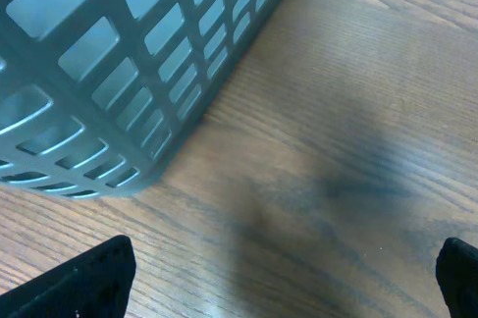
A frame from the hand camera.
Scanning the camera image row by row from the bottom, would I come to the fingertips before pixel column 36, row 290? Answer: no
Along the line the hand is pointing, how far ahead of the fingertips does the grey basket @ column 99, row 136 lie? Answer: roughly 0.056 meters
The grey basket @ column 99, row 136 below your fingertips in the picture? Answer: no
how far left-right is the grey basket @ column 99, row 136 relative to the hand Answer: left 0.080 meters
